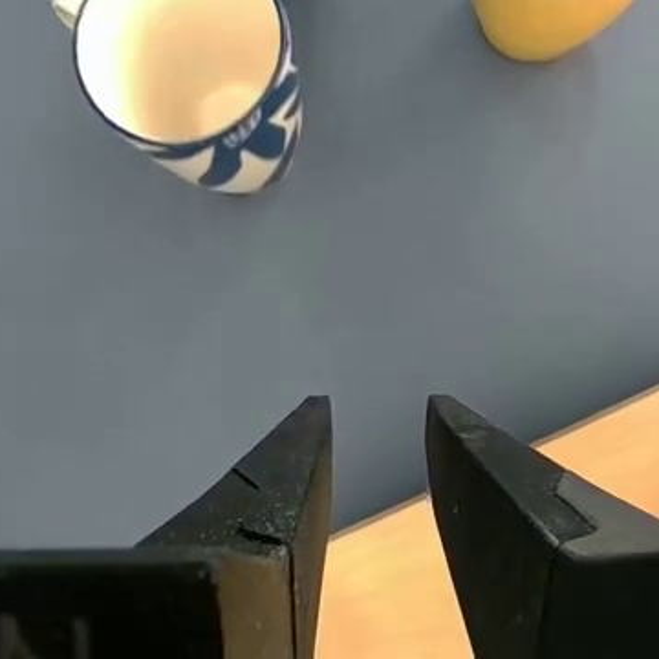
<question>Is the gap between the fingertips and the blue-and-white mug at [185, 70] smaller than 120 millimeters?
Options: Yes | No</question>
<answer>No</answer>
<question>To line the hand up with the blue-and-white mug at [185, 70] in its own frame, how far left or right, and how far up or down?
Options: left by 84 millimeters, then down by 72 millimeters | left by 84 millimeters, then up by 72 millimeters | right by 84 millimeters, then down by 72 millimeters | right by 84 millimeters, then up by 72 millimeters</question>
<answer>left by 84 millimeters, then up by 72 millimeters</answer>
